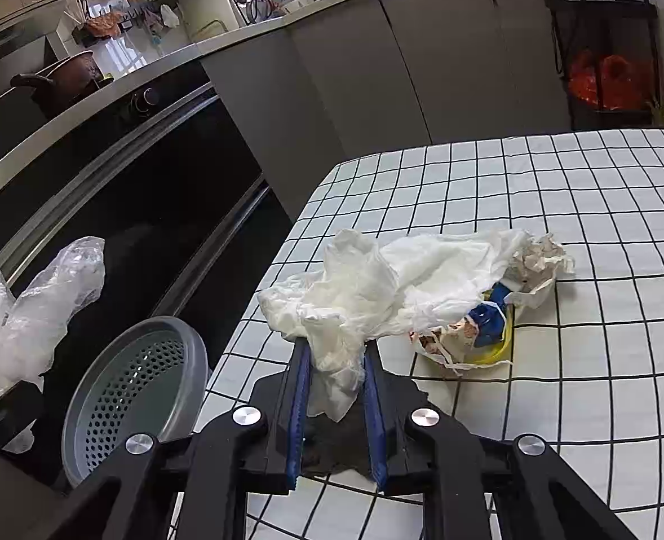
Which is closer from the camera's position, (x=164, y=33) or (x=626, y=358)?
(x=626, y=358)

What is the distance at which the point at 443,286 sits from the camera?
11.4 centimetres

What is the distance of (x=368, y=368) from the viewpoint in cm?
10.2

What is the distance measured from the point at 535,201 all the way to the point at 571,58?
34.37 inches

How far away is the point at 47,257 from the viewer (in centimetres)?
42.6

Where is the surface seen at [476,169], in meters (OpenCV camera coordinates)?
(0.194, -0.135, 0.425)

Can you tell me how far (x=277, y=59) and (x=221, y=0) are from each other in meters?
0.622

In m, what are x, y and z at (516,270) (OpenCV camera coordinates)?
(0.146, 0.000, 0.248)

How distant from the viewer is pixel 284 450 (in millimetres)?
69

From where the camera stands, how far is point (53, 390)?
0.416 meters

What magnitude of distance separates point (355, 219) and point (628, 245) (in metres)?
0.333

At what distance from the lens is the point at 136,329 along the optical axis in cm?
44.6

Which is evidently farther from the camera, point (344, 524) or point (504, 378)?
point (504, 378)

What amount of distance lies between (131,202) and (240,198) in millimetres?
315

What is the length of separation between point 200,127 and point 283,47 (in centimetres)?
53.6

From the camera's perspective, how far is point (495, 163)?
1.375 feet

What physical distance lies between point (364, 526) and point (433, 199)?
36.5cm

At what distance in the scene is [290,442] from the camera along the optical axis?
0.072 meters

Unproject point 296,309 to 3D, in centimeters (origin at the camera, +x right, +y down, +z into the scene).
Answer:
(-1.3, 1.5, 12.7)

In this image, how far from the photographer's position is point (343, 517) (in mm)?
192

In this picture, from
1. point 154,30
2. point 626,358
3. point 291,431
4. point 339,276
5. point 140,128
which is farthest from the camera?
point 154,30

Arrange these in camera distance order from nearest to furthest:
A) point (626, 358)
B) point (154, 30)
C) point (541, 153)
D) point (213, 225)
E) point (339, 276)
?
point (339, 276), point (626, 358), point (541, 153), point (213, 225), point (154, 30)

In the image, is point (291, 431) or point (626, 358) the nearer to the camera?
point (291, 431)
